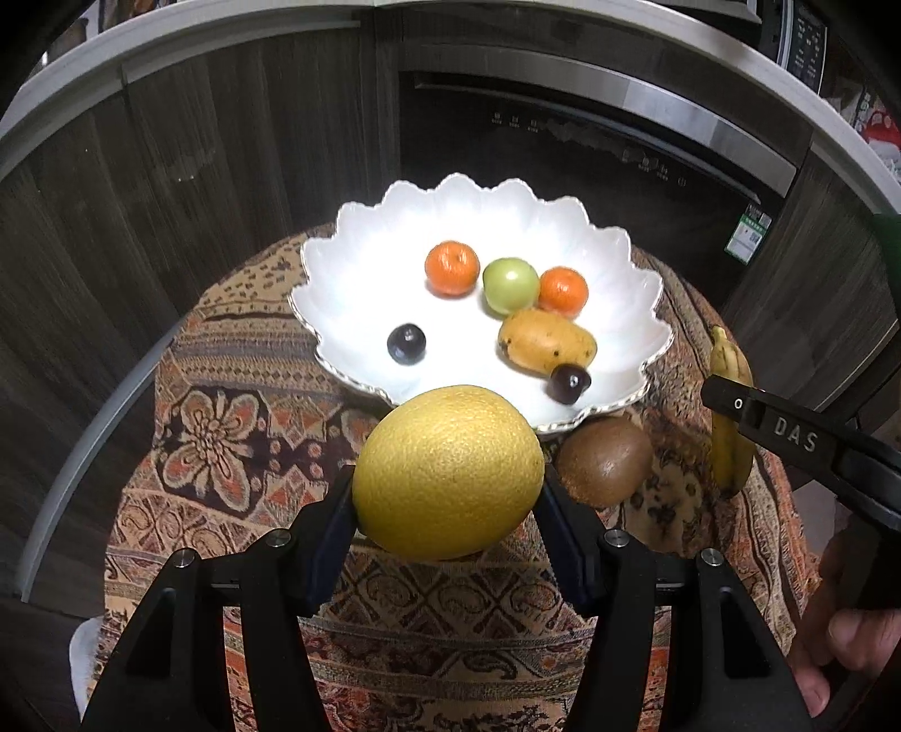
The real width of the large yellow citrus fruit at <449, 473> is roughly fifty-seven millimetres.
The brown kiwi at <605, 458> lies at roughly one hundred eighty-two millimetres from the camera.
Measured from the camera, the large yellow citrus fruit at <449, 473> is eighty-eight millimetres away.
